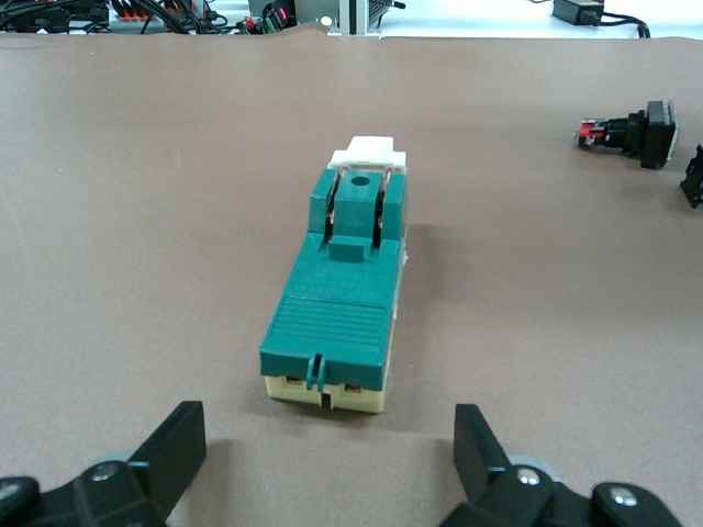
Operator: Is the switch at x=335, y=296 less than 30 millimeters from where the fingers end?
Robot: no
